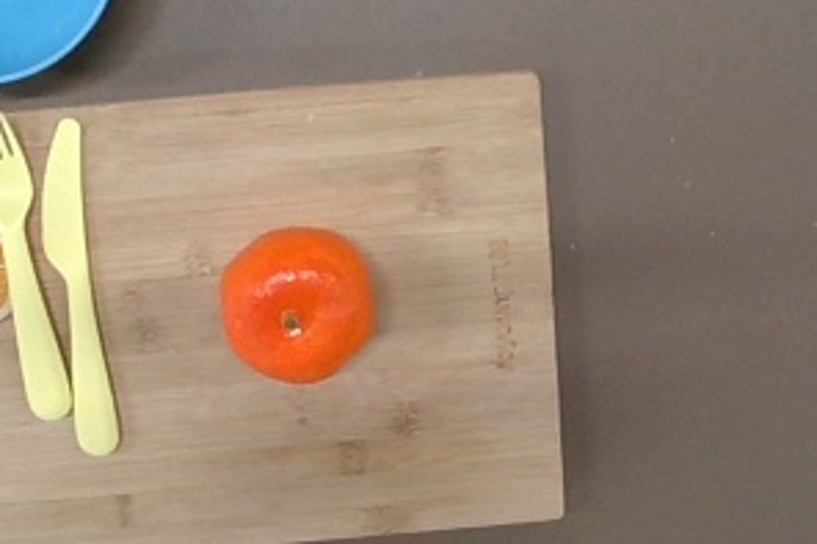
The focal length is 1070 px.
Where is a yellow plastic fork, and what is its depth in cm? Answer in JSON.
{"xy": [4, 178], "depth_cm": 53.1}
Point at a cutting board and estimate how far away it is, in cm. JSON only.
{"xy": [434, 432], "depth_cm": 56.1}
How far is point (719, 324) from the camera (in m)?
0.570
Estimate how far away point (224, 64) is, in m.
0.544
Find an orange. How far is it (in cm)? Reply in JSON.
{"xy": [299, 296], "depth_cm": 49.2}
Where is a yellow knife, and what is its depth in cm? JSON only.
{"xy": [64, 219], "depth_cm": 53.6}
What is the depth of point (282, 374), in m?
0.503
